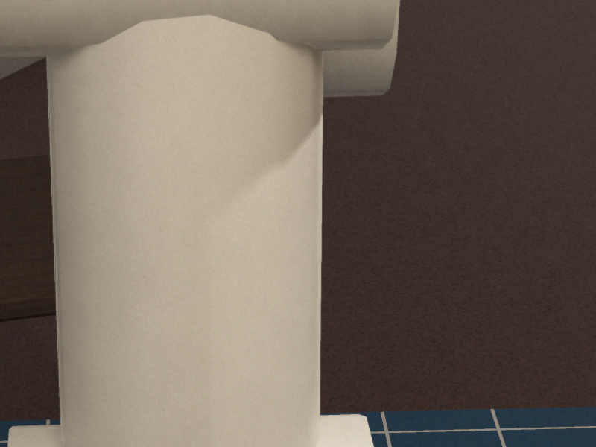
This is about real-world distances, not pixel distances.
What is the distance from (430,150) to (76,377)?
3427 millimetres

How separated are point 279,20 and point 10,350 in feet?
8.83

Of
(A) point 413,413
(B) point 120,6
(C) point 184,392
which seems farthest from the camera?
(A) point 413,413

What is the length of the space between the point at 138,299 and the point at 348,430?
0.10 metres

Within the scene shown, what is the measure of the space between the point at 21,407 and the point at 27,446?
2.43 metres

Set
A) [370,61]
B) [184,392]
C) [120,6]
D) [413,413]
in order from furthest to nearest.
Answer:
[413,413]
[370,61]
[184,392]
[120,6]

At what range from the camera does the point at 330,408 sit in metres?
3.04

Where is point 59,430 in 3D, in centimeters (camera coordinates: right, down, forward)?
(-7.3, 6.3, 65.2)

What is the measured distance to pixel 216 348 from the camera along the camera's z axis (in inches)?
23.46

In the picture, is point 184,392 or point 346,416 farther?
point 346,416

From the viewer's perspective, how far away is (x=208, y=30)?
563 mm

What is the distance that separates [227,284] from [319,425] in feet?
0.28

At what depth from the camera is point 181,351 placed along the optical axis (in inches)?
23.45

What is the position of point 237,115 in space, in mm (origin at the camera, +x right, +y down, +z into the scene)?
(-16, -29, 575)

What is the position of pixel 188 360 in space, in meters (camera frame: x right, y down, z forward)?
(-0.030, 0.038, 0.597)

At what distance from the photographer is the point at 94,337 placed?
0.60m

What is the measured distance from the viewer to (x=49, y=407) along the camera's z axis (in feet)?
9.98

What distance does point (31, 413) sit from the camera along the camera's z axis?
3.02m

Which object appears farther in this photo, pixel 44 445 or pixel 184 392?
pixel 44 445

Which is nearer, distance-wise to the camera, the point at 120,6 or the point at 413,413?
the point at 120,6

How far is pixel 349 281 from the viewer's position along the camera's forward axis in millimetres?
3459

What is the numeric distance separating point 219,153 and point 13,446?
12.6 centimetres

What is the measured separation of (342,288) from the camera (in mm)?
3431
